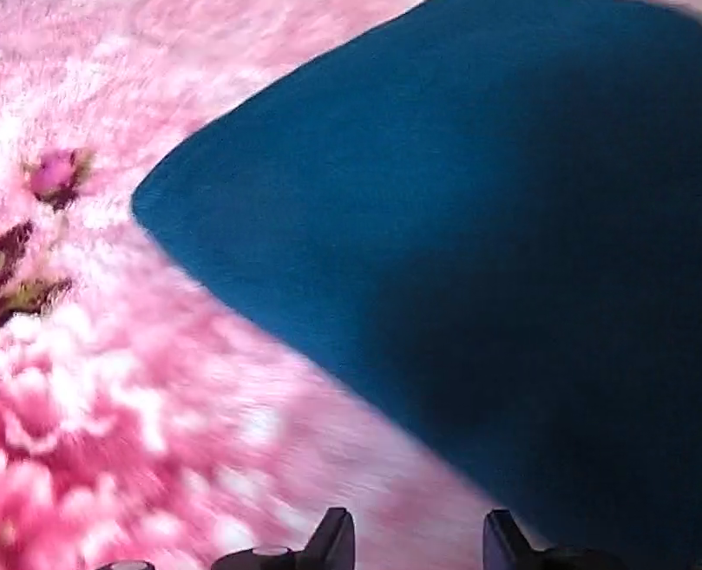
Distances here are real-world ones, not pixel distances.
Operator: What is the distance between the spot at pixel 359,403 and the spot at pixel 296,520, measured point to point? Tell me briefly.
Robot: They're about 48mm apart.
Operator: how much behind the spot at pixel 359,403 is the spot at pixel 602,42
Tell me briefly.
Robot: Roughly 66mm.
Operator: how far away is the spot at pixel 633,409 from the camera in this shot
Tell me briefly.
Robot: 206mm or so.
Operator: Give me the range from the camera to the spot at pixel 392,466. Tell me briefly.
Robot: It's 222mm away.
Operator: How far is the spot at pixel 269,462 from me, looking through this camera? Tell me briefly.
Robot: Roughly 226mm from the viewpoint.
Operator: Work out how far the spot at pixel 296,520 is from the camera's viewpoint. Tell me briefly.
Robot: The depth is 214mm.
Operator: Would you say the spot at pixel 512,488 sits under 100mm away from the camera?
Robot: No
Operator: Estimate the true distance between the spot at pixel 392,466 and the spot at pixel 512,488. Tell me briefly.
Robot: Approximately 43mm.
